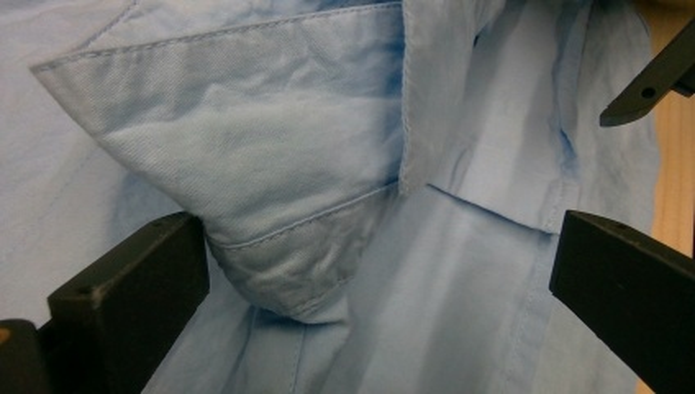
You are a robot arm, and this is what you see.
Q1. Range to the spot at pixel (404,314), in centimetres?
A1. About 12.0 centimetres.

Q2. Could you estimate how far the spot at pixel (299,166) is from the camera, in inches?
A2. It's about 3.2 inches away.

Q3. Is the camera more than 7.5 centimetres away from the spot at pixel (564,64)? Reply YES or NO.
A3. YES.

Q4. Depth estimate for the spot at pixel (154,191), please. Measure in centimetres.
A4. It's roughly 12.3 centimetres from the lens.

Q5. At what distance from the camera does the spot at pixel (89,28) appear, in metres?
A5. 0.160 metres from the camera.

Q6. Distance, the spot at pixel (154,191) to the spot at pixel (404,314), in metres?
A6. roughly 0.096 metres

